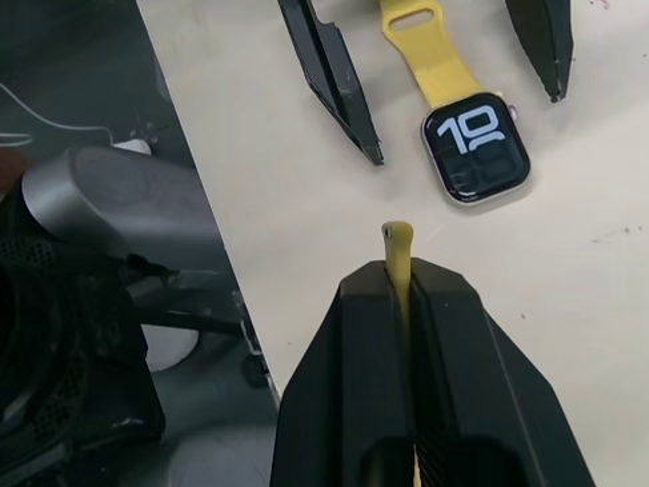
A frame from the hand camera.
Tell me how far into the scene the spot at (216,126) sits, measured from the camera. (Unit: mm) 239
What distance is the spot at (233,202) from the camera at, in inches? 8.8
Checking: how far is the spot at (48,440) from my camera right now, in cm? 32.4
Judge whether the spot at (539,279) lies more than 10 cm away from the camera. yes
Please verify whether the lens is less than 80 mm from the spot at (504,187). no
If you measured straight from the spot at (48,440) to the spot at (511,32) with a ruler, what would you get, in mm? 339
